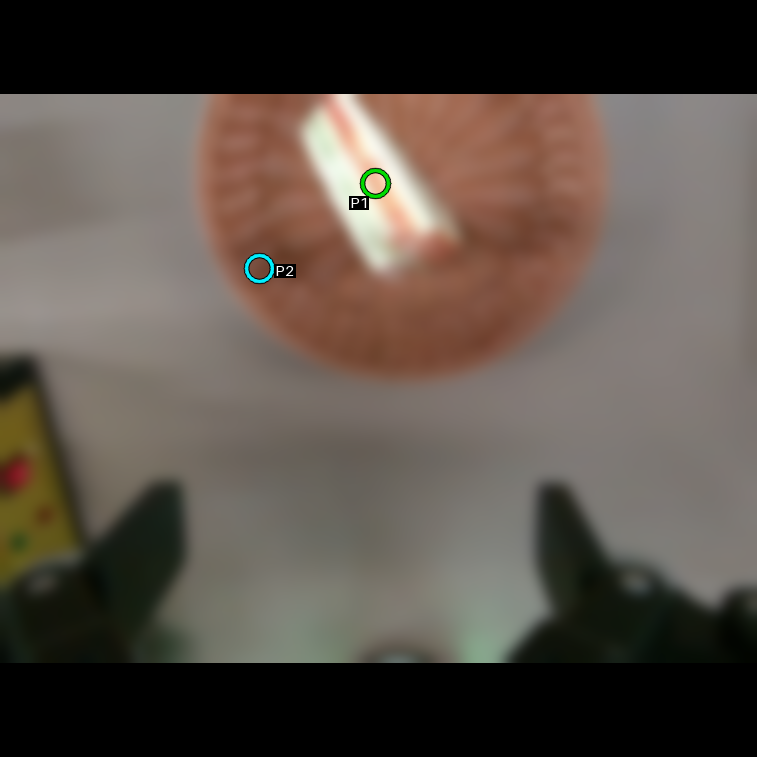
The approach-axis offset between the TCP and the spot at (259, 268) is 31 centimetres.
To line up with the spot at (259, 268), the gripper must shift left.
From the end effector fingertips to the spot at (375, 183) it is 25 centimetres.
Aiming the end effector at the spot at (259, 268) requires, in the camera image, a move up.
